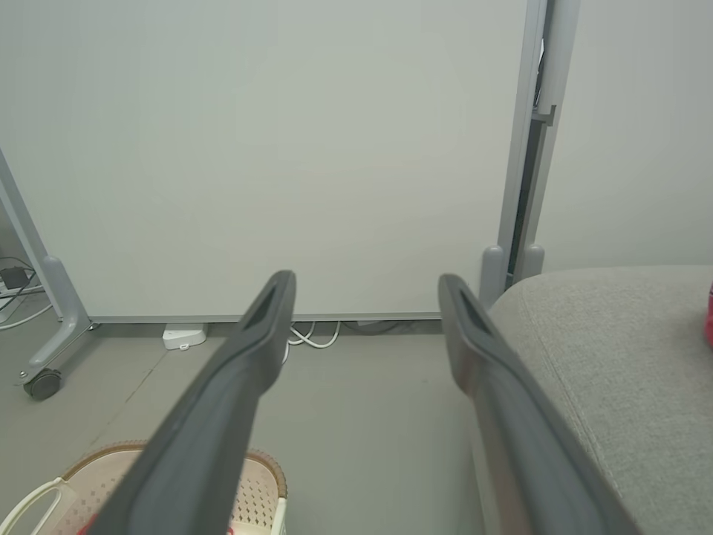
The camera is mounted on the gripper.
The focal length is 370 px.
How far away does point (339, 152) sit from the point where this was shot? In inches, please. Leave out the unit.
25
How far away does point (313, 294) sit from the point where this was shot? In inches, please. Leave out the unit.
31
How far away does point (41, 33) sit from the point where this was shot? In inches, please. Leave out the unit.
23
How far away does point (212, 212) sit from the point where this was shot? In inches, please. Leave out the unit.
28
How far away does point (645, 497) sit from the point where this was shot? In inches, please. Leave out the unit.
8
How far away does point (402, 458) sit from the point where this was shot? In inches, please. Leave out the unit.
23
